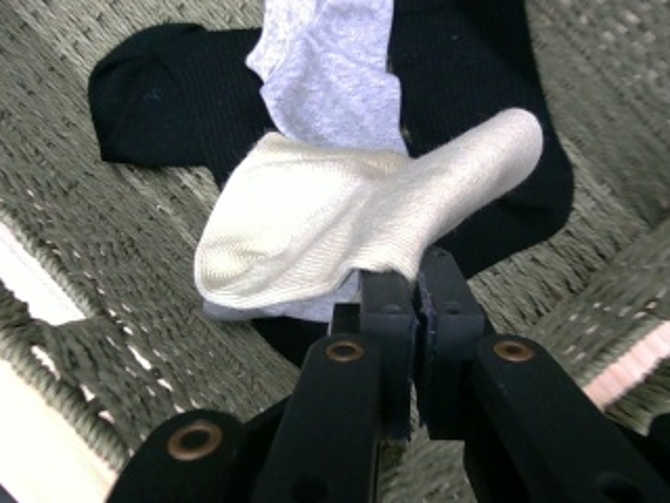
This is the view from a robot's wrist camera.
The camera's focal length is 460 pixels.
Tell me whether point <392, 369> is closer to the camera than point <271, 397>.
Options: Yes | No
Yes
Please compare point <176, 36> and point <641, 68> and say which is nearer to the camera.
Options: point <641, 68> | point <176, 36>
point <641, 68>
How far does point <176, 36> sit from the black sock located at <160, 95>?
Options: 31 millimeters | 21 millimeters | 14 millimeters | 46 millimeters
31 millimeters
How far is the black sock located at <160, 95> from where the picture was taken?
Options: 425 millimeters | 243 millimeters
243 millimeters
Tell me how far into the scene point <396, 51> sits, measured from the camera.
Options: 139 millimeters | 84 millimeters | 380 millimeters | 230 millimeters
230 millimeters
How far from point <396, 51> is point <641, 68>?
Options: 116 millimeters | 61 millimeters
116 millimeters
